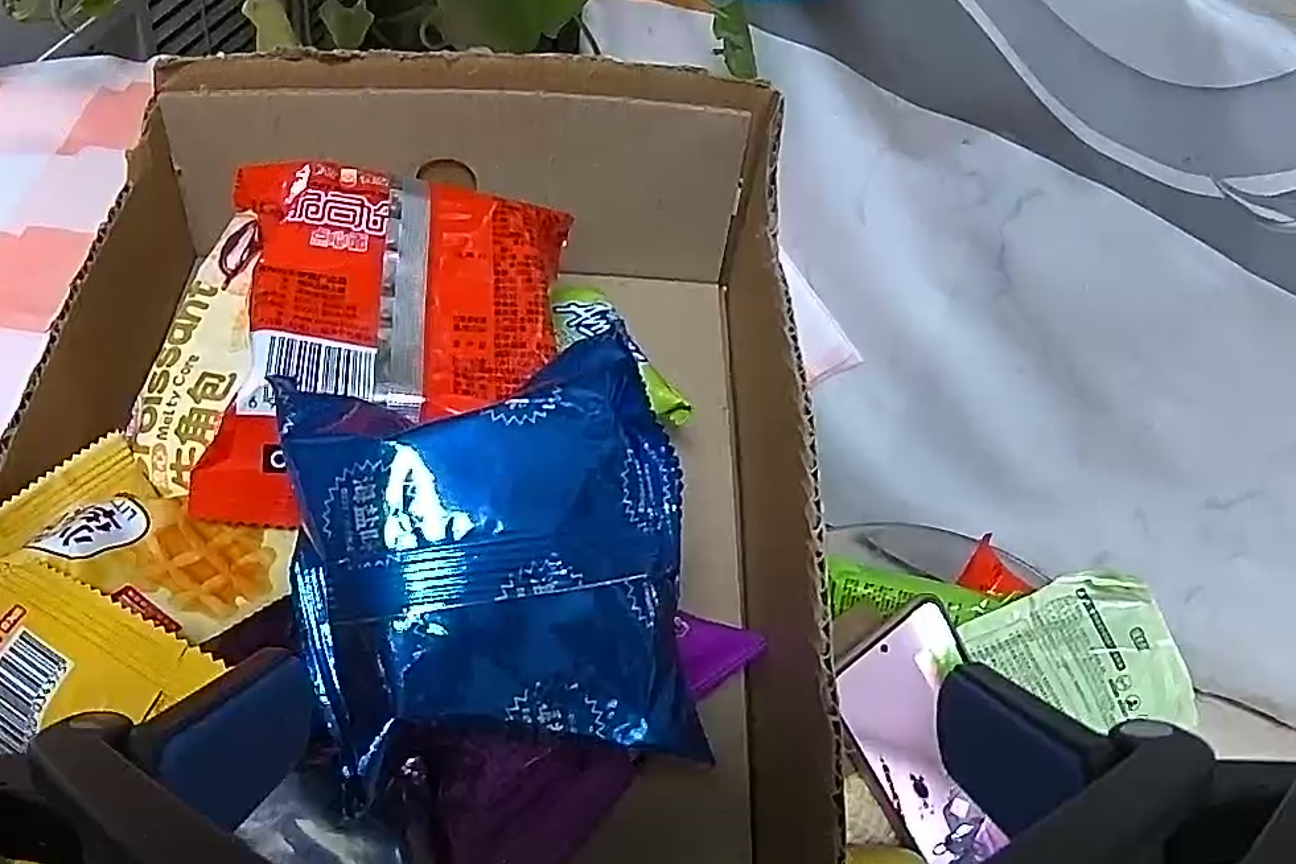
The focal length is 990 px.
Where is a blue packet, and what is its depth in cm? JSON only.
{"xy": [486, 568], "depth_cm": 17.0}
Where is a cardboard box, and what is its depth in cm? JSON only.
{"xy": [662, 163], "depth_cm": 29.6}
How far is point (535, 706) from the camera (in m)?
0.17
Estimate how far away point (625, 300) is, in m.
0.33
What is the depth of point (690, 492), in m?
0.28
